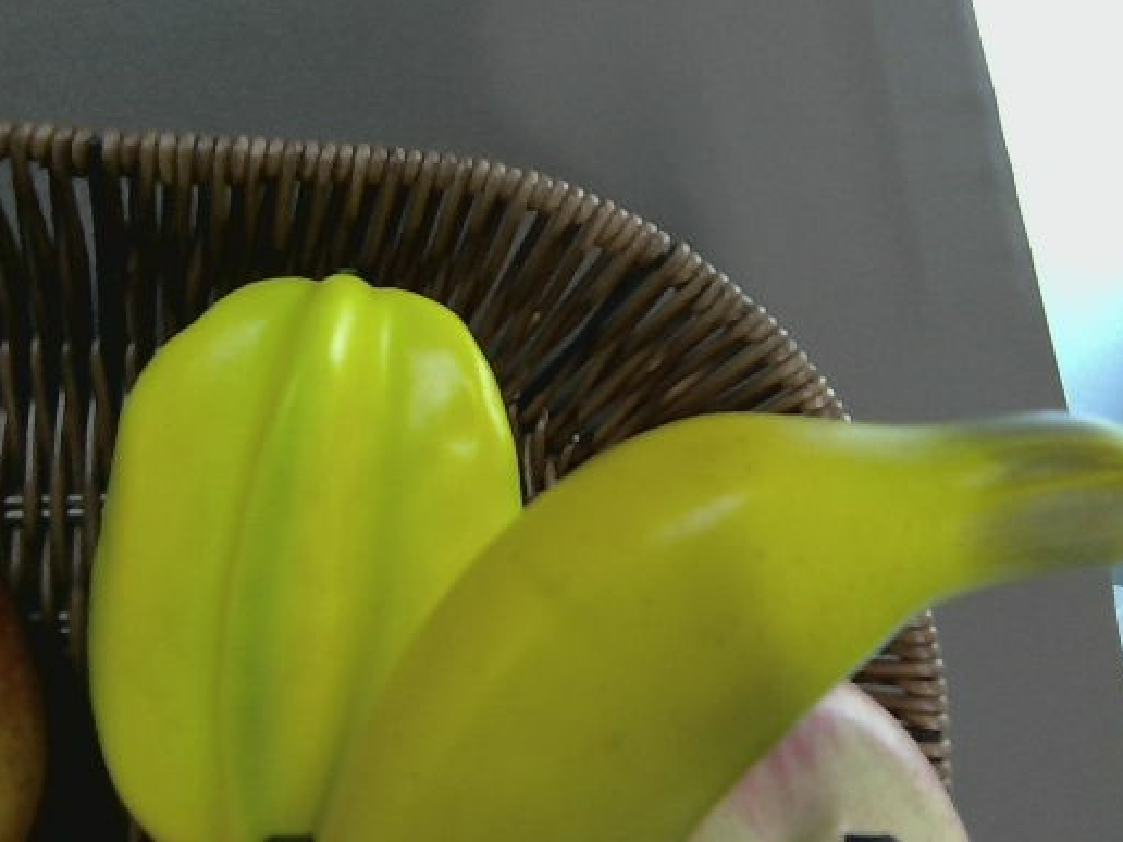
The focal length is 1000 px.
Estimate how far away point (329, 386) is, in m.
0.163
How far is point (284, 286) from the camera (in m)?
0.176
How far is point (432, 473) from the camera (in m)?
0.164
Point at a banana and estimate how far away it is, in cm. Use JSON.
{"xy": [690, 590], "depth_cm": 14.8}
